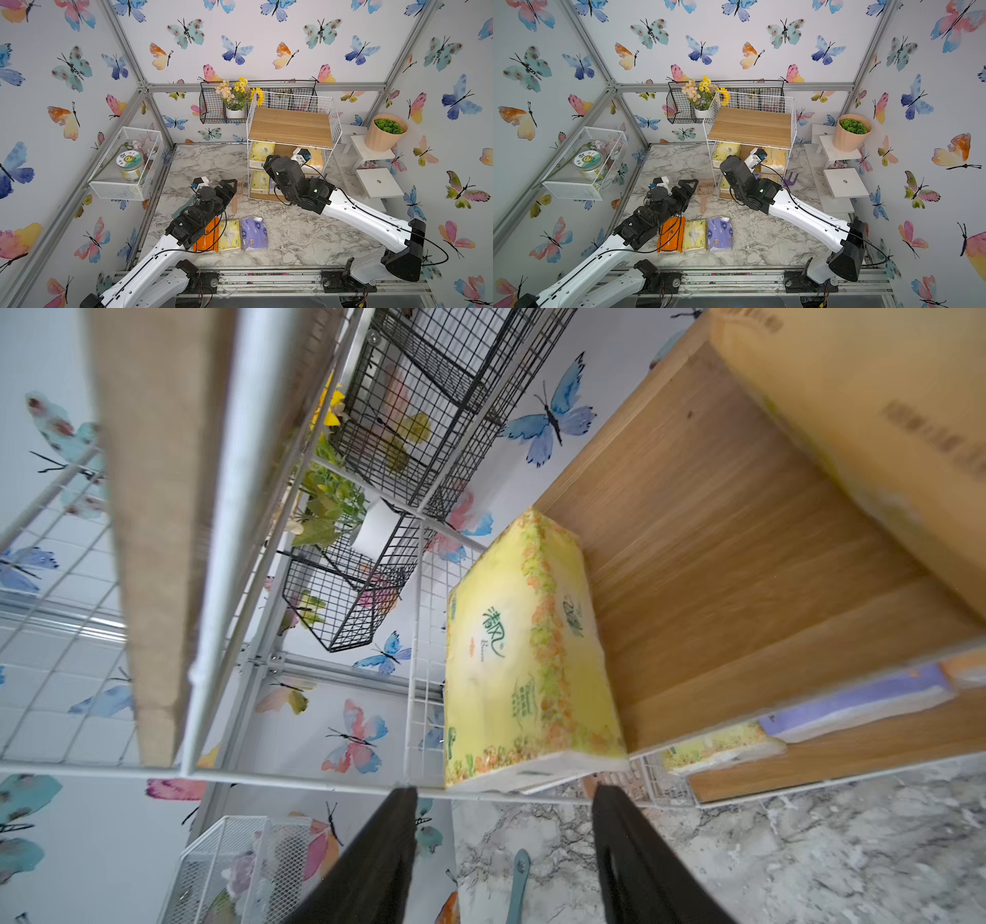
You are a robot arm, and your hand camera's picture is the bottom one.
**Question:** gripper-frame offset to the yellow-green tissue pack @ x=529, y=654? (Unit: centimetres) Roughly is fine. Don't use digits.
**Answer:** right one centimetre, up zero centimetres, forward seven centimetres

